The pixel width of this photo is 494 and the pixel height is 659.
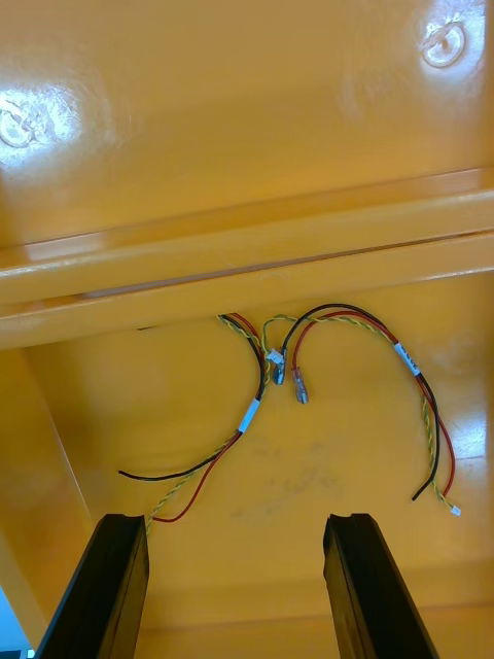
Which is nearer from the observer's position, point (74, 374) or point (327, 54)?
point (327, 54)

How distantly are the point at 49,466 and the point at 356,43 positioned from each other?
0.931 ft

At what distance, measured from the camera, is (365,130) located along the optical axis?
0.195 metres

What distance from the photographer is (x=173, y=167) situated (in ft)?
0.666

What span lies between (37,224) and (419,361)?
0.742ft

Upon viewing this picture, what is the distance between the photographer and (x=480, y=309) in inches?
8.82

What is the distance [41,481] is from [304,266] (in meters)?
0.203

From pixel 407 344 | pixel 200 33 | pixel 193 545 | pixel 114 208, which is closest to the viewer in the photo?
pixel 200 33

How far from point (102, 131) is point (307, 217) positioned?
11.8 centimetres

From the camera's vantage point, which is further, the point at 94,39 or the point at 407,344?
the point at 407,344

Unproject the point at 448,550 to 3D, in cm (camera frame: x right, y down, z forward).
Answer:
(14.9, 15.6, 28.4)

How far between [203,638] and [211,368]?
0.753ft

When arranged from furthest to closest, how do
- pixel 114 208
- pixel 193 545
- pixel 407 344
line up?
pixel 193 545 → pixel 407 344 → pixel 114 208

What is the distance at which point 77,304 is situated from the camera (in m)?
0.163

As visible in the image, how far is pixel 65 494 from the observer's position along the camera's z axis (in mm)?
264

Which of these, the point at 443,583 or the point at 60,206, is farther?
the point at 443,583

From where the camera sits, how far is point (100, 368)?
24.3 cm

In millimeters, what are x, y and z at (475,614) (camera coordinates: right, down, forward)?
(175, 209, 295)

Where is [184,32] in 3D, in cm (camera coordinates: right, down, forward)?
(-2.4, -13.5, 18.3)

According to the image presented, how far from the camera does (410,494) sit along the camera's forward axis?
0.268m

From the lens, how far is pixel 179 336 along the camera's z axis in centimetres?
23.4

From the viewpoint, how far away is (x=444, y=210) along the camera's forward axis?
0.483 ft

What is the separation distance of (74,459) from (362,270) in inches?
8.68
